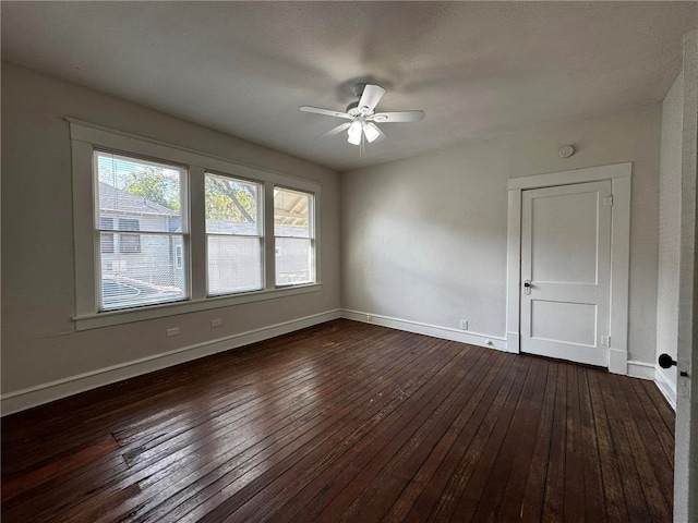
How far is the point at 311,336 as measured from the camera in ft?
14.9

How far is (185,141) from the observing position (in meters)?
3.43

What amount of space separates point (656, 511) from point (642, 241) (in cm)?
262

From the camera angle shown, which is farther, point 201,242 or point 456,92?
point 201,242

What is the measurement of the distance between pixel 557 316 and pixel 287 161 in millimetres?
4323

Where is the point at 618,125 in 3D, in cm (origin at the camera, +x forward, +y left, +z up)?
(312, -291, 146)

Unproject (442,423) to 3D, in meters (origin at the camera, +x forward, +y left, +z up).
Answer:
(2.30, -0.74, -1.28)

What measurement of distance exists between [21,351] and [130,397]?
913mm

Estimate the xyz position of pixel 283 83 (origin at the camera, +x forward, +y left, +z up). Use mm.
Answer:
(2615, 595, 1609)

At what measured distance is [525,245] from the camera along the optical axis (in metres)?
3.71

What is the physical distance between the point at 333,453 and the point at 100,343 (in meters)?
2.55

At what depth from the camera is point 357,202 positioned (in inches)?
213

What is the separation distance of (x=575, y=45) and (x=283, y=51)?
2145 millimetres

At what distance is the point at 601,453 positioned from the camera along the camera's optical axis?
1946mm

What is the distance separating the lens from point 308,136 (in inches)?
152

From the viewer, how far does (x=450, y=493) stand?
1.64 metres

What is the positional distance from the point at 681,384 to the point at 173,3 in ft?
10.0

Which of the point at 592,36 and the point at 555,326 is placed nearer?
the point at 592,36

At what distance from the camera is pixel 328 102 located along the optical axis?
9.81 ft

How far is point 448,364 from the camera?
11.3ft

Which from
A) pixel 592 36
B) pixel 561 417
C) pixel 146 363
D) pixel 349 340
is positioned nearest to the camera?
pixel 592 36

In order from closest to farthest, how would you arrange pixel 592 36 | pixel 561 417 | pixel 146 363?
pixel 592 36, pixel 561 417, pixel 146 363
